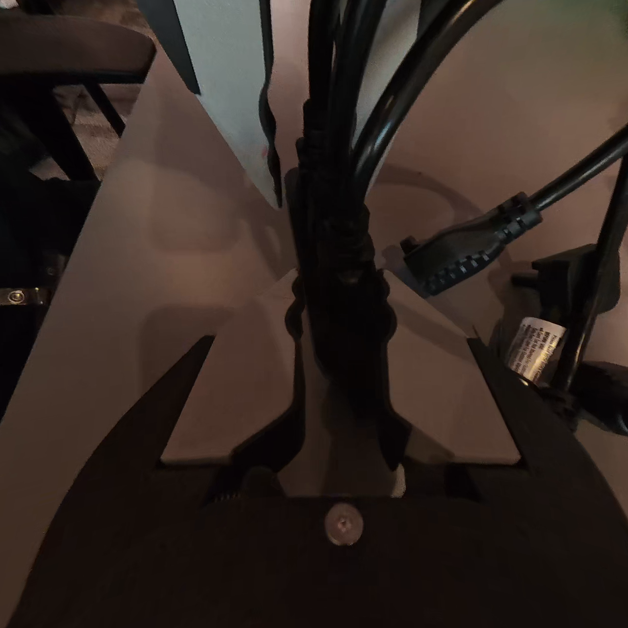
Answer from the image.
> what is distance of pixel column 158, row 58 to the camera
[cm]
25.8 centimetres
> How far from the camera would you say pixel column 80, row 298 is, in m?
0.190 metres
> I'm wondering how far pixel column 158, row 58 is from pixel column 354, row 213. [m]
0.260 metres
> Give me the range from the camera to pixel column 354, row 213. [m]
0.109 metres
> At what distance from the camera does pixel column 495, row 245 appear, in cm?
14.4 centimetres
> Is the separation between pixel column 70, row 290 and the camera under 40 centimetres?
yep
